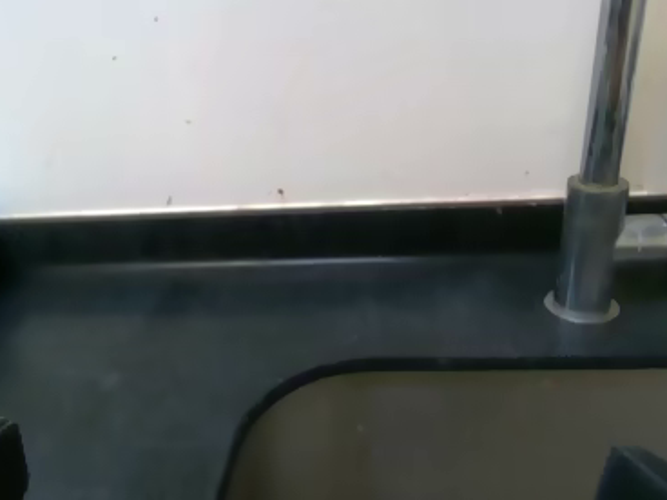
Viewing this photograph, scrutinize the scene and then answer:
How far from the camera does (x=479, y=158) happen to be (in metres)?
0.48

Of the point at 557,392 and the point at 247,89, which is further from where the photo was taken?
the point at 247,89

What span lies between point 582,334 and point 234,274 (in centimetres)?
26.9

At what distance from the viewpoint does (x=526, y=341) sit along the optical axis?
1.277 ft

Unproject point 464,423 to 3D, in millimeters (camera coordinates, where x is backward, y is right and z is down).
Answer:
(-376, 82, 109)

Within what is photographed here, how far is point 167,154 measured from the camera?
0.49 metres

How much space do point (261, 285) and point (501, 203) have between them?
0.665ft

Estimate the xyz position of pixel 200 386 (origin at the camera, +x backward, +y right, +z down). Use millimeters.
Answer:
(-369, -84, 86)

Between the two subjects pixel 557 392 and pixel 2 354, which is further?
pixel 2 354

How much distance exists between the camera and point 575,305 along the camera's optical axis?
40.9 cm

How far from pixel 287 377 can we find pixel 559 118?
0.943 feet

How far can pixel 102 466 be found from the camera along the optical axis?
1.033 feet

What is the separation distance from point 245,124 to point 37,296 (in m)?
0.23

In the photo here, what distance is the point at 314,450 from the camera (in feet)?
1.20

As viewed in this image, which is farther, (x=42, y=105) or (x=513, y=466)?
(x=42, y=105)

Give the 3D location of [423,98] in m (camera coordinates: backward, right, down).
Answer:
(-0.462, 0.068, -0.117)

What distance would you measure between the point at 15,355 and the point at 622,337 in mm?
414

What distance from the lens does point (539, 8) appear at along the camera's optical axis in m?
0.43

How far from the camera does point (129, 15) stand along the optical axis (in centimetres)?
44.5

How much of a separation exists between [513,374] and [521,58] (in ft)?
0.77

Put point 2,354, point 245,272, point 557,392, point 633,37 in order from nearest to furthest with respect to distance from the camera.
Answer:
point 633,37 < point 557,392 < point 2,354 < point 245,272

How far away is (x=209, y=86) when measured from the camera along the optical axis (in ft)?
1.52

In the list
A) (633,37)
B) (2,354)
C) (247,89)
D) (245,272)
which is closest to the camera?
(633,37)
